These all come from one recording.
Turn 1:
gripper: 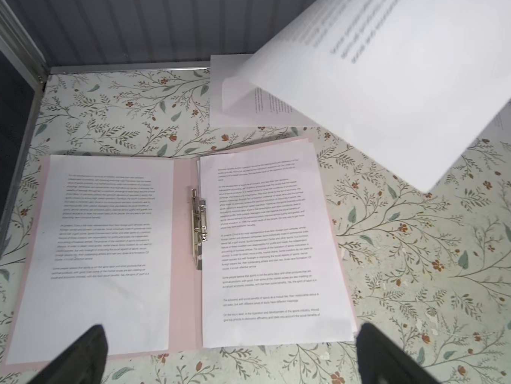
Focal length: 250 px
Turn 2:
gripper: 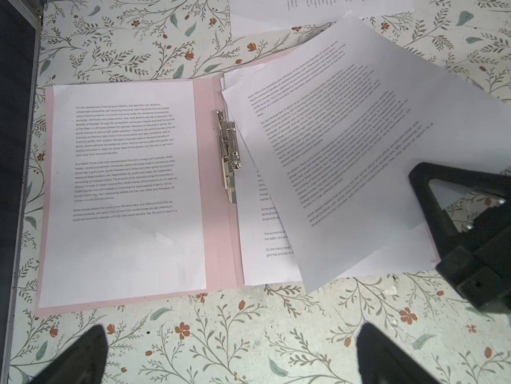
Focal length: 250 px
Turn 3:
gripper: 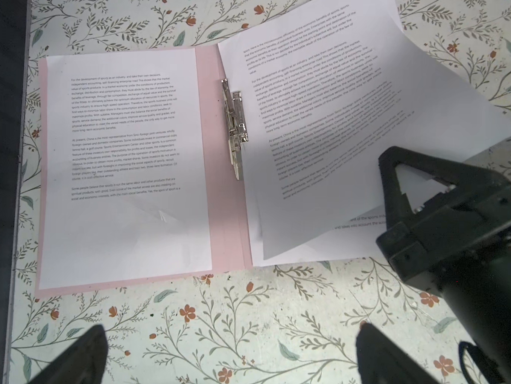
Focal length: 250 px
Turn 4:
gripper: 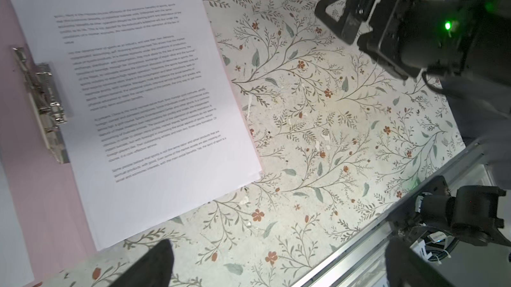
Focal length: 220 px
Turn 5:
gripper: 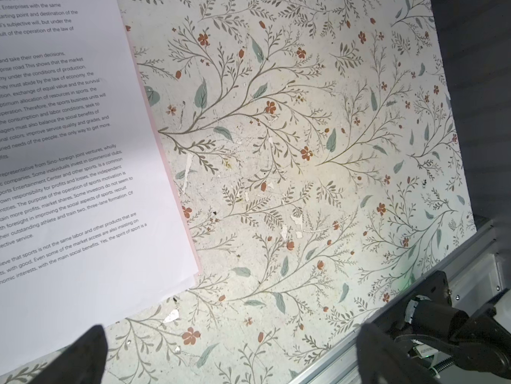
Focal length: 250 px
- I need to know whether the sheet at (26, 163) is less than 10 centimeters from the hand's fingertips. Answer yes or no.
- No.
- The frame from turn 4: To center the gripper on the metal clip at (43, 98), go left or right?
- Left.
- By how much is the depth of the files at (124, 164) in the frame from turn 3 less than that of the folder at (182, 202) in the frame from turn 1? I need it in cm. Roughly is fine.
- 12 centimeters.
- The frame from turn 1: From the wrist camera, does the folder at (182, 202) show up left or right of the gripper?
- Left.
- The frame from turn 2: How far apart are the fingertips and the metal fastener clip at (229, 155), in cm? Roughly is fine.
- About 29 centimeters.
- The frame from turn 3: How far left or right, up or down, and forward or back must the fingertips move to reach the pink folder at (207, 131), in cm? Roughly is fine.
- Left 3 centimeters; up 0 centimeters; forward 28 centimeters.
